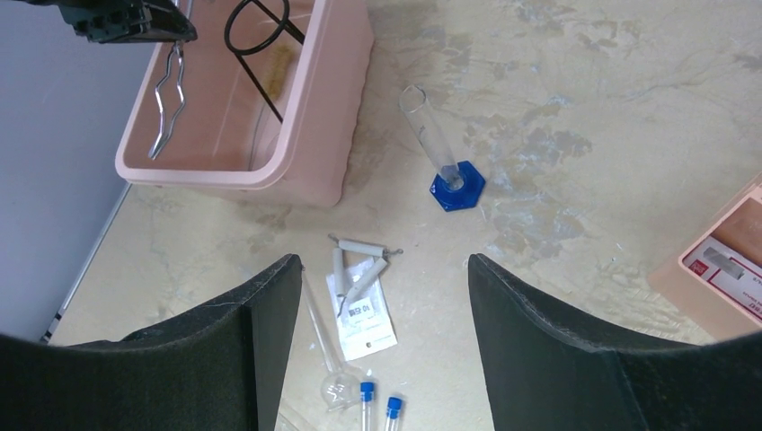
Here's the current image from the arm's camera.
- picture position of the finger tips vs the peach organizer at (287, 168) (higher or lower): lower
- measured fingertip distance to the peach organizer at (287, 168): 20.0 centimetres
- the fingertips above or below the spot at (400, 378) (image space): above
